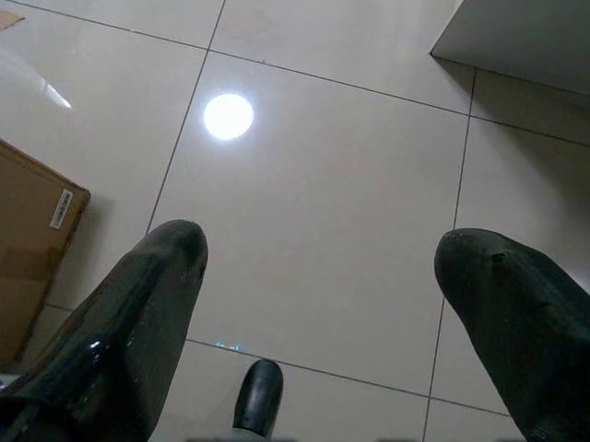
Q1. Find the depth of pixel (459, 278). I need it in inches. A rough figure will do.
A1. Approximately 4 in.

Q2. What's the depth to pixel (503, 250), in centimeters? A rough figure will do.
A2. Approximately 8 cm.

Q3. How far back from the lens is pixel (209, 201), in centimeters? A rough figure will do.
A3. Approximately 71 cm.

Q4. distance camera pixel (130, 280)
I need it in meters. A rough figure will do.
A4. Approximately 0.07 m.

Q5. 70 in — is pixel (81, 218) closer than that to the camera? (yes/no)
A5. Yes.

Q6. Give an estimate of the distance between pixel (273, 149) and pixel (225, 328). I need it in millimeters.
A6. Approximately 345 mm.

